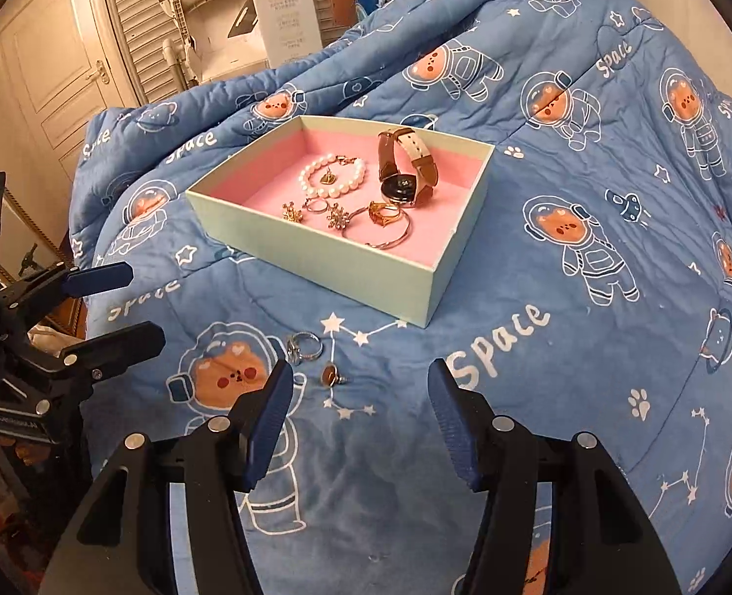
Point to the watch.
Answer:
[405, 168]

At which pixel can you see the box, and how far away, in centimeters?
(311, 259), 17.4 centimeters

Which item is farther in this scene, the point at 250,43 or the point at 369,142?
the point at 250,43

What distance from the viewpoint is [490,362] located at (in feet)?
0.496

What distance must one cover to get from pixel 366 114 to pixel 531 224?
243 mm

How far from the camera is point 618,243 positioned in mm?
187

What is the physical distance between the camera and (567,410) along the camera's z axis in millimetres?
128

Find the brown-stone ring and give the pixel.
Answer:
(332, 375)

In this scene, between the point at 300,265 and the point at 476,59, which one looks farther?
the point at 476,59

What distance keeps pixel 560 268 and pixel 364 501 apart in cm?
18.9

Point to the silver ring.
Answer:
(304,348)

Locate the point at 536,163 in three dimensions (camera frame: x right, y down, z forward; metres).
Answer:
(0.180, -0.139, 0.259)

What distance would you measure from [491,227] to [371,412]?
158 mm

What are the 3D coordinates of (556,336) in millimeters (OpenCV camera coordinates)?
(113, 24, 153)

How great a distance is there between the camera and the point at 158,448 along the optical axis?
0.064 m

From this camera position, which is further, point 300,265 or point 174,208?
point 174,208

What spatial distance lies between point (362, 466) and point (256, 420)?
2.86 inches

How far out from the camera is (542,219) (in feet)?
0.697

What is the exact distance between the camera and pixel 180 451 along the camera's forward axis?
6.5cm

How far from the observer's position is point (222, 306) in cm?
18.9

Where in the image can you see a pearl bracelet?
(333, 176)

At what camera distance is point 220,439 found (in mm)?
67

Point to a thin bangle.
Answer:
(385, 230)
